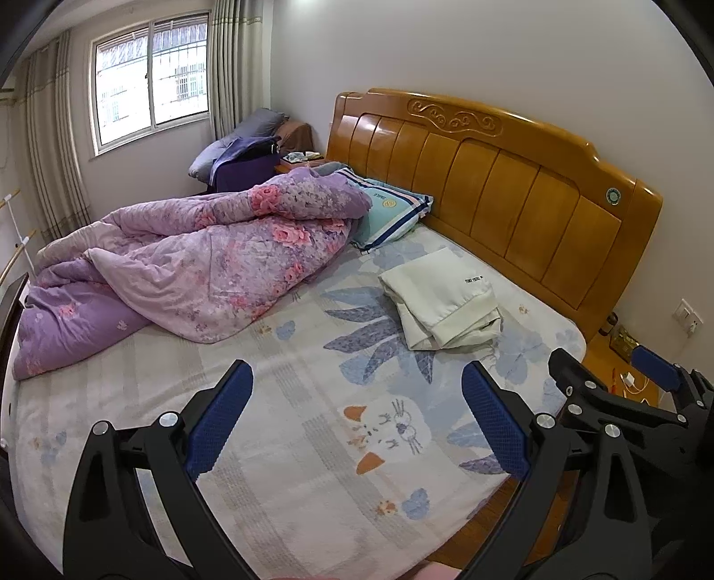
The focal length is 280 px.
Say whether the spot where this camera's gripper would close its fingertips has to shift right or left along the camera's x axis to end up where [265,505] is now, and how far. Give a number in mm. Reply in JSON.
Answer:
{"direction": "left", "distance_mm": 179}

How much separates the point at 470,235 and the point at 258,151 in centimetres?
172.0

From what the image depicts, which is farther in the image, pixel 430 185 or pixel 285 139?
pixel 285 139

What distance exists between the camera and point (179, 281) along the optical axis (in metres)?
0.717

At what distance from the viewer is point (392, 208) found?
1.135 m

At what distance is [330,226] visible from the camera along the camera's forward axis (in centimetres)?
92.9

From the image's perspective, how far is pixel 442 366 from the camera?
0.679 m

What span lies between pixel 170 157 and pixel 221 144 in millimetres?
801

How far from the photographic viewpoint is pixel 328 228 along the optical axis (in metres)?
0.919

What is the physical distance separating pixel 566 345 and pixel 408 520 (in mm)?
710

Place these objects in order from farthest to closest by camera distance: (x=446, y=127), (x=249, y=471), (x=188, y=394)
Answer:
(x=446, y=127)
(x=188, y=394)
(x=249, y=471)

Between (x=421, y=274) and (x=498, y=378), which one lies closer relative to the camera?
(x=498, y=378)

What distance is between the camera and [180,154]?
224.0cm

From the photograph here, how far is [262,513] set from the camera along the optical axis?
1.184 feet

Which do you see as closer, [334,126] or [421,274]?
[421,274]

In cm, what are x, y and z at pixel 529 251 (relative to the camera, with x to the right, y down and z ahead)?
(61.4, -12.9, 84.6)

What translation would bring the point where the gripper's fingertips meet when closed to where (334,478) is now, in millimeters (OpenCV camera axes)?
(-50, 352, 322)

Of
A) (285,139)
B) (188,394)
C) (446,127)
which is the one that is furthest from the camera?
(285,139)

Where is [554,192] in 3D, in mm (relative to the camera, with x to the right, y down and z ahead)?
(661, -324, 715)

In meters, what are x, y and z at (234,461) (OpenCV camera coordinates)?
(-0.256, 0.356, 0.436)

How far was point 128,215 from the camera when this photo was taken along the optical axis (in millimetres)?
936

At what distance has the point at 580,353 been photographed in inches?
26.33

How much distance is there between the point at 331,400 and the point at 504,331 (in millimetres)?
557

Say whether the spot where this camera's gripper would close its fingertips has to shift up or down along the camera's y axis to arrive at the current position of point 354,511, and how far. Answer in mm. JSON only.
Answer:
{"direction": "down", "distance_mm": 399}

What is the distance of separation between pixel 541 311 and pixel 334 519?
2.892ft

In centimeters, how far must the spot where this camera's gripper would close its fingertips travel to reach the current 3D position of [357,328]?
64.7

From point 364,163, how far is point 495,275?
92.6 centimetres
